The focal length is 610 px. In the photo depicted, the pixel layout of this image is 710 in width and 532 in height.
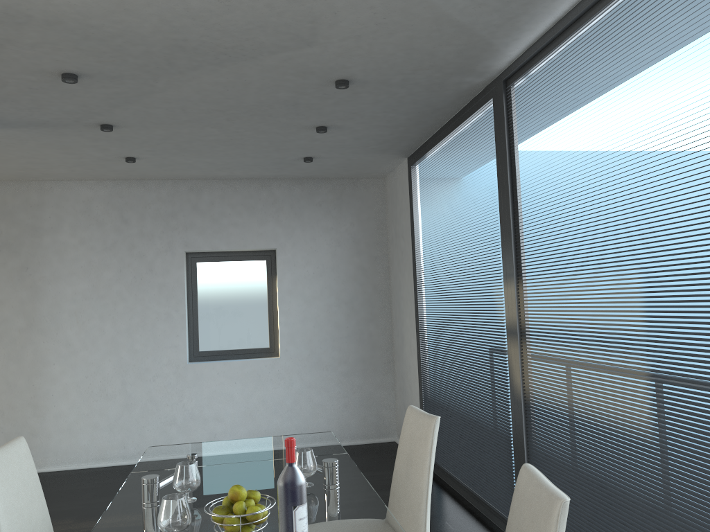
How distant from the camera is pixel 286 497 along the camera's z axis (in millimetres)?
1587

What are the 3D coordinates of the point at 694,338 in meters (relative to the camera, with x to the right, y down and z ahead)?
(1.16, 0.25, 2.10)

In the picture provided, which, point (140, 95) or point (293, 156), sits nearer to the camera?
point (140, 95)

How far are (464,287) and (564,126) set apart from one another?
5.17ft

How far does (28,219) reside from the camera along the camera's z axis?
18.9ft

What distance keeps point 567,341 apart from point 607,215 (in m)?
0.66

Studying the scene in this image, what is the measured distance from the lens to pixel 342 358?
20.4 ft

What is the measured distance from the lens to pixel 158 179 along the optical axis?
5.96m

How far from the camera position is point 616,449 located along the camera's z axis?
2555 mm

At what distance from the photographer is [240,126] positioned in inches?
171

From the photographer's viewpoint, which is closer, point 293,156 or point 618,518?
point 618,518

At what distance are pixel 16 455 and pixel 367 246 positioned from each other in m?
4.41

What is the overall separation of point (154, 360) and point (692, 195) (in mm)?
4996

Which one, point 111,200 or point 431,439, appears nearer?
point 431,439

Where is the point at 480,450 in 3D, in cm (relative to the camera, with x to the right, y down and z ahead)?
(82, 121, 404)

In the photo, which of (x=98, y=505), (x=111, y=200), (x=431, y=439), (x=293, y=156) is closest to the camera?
(x=431, y=439)

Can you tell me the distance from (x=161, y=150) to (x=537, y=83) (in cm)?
303

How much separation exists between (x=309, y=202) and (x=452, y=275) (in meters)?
2.23

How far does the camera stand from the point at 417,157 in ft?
17.1

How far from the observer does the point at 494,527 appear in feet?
12.4

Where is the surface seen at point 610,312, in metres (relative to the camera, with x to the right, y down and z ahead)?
(1.09, 0.20, 2.61)

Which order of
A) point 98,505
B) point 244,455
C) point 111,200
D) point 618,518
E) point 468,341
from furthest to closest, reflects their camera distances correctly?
1. point 111,200
2. point 98,505
3. point 468,341
4. point 244,455
5. point 618,518

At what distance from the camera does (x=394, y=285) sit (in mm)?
6168
